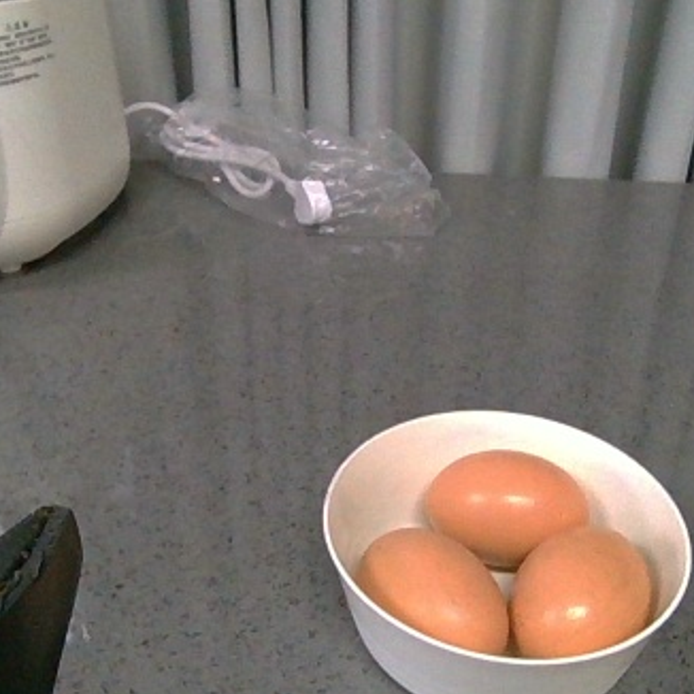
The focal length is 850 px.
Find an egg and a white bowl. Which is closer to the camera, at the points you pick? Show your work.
Egg: pixel (416, 571), depth ≈ 26.5 cm
White bowl: pixel (377, 486), depth ≈ 31.3 cm
Depths: 26.5 < 31.3
Answer: egg
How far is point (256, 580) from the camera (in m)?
0.32
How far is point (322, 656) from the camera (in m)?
0.29
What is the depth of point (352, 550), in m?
0.29
